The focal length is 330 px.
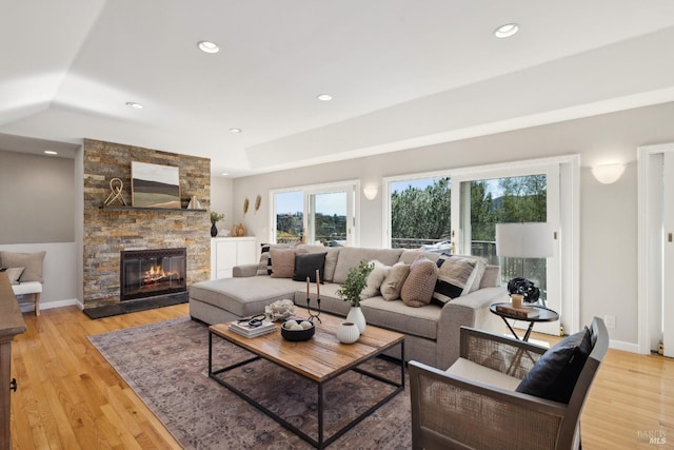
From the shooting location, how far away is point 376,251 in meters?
3.95

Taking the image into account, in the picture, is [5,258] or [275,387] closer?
[275,387]

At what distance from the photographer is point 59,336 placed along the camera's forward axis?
3498 millimetres

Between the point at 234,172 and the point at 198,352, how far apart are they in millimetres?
4644

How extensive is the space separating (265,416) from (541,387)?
5.24 ft

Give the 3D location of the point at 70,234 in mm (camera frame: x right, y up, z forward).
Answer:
(-4519, -160, 5539)

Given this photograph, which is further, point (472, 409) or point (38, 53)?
point (38, 53)

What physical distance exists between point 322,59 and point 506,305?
7.99ft

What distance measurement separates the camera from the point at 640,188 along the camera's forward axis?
3057 millimetres

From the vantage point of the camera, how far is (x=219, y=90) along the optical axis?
3209 millimetres

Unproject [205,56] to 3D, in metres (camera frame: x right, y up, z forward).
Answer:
(-1.02, 1.32, 2.55)

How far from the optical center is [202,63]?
105 inches

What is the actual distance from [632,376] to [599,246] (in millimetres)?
1238

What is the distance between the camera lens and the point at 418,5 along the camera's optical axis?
1.93 metres

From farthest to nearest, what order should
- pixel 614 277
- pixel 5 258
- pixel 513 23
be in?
1. pixel 5 258
2. pixel 614 277
3. pixel 513 23

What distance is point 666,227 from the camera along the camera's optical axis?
3.00 metres

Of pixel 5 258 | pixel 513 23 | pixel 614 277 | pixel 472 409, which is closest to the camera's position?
pixel 472 409

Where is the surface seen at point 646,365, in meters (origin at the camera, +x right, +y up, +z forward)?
(2.67, -1.21, 2.83)

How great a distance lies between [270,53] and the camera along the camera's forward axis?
2.49 meters

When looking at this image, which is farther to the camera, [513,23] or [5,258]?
[5,258]

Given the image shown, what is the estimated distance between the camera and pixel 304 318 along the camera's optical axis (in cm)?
272

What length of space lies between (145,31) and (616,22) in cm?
309

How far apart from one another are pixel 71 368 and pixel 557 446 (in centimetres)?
342
